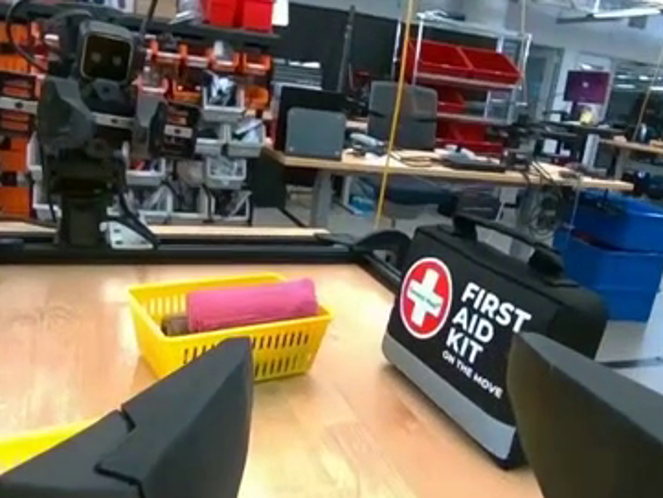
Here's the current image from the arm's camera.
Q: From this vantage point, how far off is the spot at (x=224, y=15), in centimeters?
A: ~280.8 centimeters
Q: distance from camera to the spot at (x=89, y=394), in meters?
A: ~0.451 meters
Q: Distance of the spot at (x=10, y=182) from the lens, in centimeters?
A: ~310.2 centimeters
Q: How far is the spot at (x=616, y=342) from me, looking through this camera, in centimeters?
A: ~267.5 centimeters
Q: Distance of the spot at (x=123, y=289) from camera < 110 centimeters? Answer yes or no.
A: yes
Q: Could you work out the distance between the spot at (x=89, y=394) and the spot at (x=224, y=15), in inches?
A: ~105.2 inches
